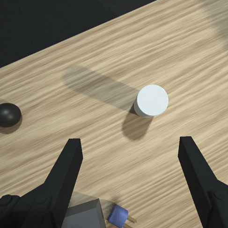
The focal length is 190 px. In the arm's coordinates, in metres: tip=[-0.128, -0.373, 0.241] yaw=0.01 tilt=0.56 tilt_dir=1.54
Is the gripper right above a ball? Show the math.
Ball: pixel (9, 114)
Spot straight below the gripper: (126, 133)
Offset right in the picture: about -0.181 m
Offset up in the picture: about 0.033 m
Picture right, in the arm's axes = (cos(yaw), sin(yaw)) = (cos(0.01), sin(0.01)) = (1.000, 0.010)
Picture up, in the arm's axes = (-sin(yaw), cos(yaw)) = (-0.010, 1.000)
Move = offset right * picture right + offset up * picture up = -0.181 * (1.000, 0.010) + 0.033 * (-0.010, 1.000) = (-0.181, 0.031) m
New position = tip + move = (-0.128, -0.373) + (-0.181, 0.031) = (-0.309, -0.342) m
Distance to move = sqrt((-0.181)^2 + 0.031^2) = 0.184 m
Lined up (within 0.02 m)? 0.184 >= 0.02, so no
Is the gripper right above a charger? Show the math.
Charger: pixel (119, 216)
Spot straight below the gripper: (126, 133)
Offset right in the picture: about -0.013 m
Offset up in the picture: about -0.125 m
Picture right, in the arm's axes = (cos(yaw), sin(yaw)) = (cos(0.01), sin(0.01)) = (1.000, 0.010)
Picture up, in the arm's axes = (-sin(yaw), cos(yaw)) = (-0.010, 1.000)
Move = offset right * picture right + offset up * picture up = -0.013 * (1.000, 0.010) + (-0.125) * (-0.010, 1.000) = (-0.012, -0.125) m
New position = tip + move = (-0.128, -0.373) + (-0.012, -0.125) = (-0.140, -0.498) m
Distance to move = sqrt((-0.012)^2 + (-0.125)^2) = 0.126 m
Lined up (within 0.02 m)? 0.126 >= 0.02, so no
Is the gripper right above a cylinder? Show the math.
Cylinder: pixel (150, 101)
Spot straight below the gripper: (126, 133)
Offset right in the picture: about 0.031 m
Offset up in the picture: about 0.046 m
Picture right, in the arm's axes = (cos(yaw), sin(yaw)) = (cos(0.01), sin(0.01)) = (1.000, 0.010)
Picture up, in the arm's axes = (-sin(yaw), cos(yaw)) = (-0.010, 1.000)
Move = offset right * picture right + offset up * picture up = 0.031 * (1.000, 0.010) + 0.046 * (-0.010, 1.000) = (0.031, 0.046) m
New position = tip + move = (-0.128, -0.373) + (0.031, 0.046) = (-0.097, -0.327) m
Distance to move = sqrt(0.031^2 + 0.046^2) = 0.055 m
Lined up (within 0.02 m)? 0.055 >= 0.02, so no
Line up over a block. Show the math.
Block: pixel (84, 216)
Spot straight below the gripper: (126, 133)
Offset right in the picture: about -0.062 m
Offset up in the picture: about -0.115 m
Picture right, in the arm's axes = (cos(yaw), sin(yaw)) = (cos(0.01), sin(0.01)) = (1.000, 0.010)
Picture up, in the arm's axes = (-sin(yaw), cos(yaw)) = (-0.010, 1.000)
Move = offset right * picture right + offset up * picture up = -0.062 * (1.000, 0.010) + (-0.115) * (-0.010, 1.000) = (-0.061, -0.116) m
New position = tip + move = (-0.128, -0.373) + (-0.061, -0.116) = (-0.189, -0.489) m
Distance to move = sqrt((-0.061)^2 + (-0.116)^2) = 0.131 m
Lined up already (within 0.02 m)? 0.131 >= 0.02, so no
